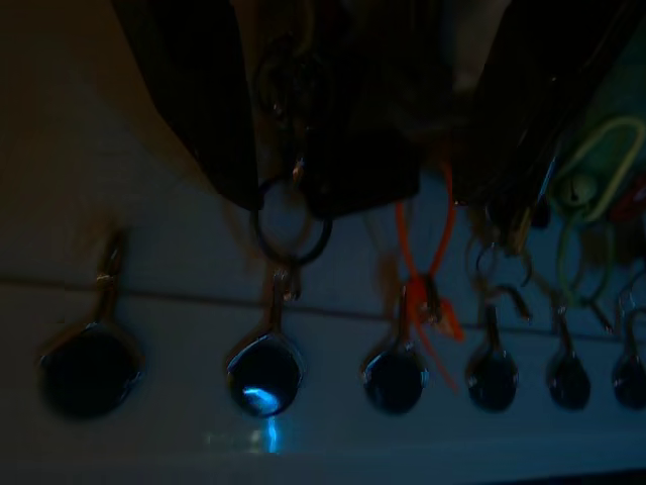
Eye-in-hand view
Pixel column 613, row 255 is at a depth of 180 millimeters.
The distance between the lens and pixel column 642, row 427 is 178 millimeters.
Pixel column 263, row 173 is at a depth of 115 millimeters.
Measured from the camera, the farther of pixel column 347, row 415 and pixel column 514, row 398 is pixel column 514, row 398.
